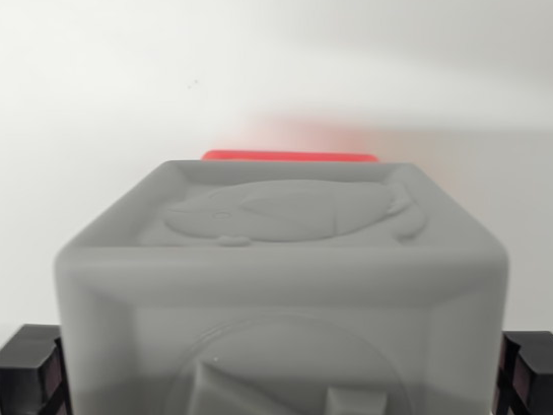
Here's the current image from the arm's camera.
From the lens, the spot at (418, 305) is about 3 in away.
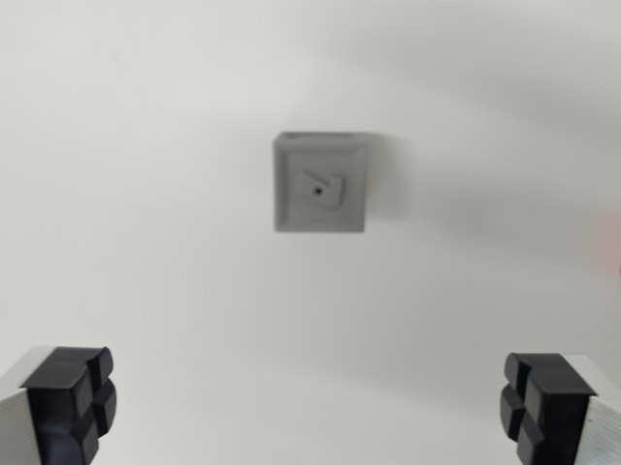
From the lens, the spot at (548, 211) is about 13 in away.
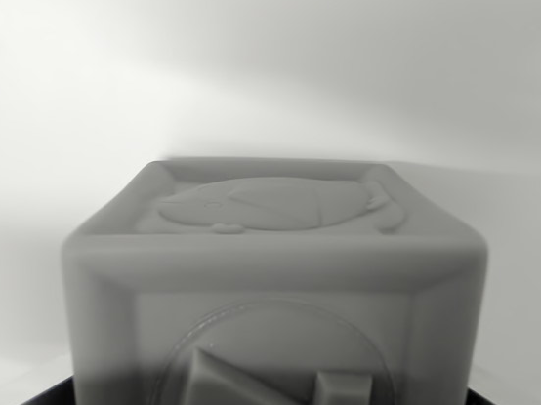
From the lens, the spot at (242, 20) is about 4 in away.
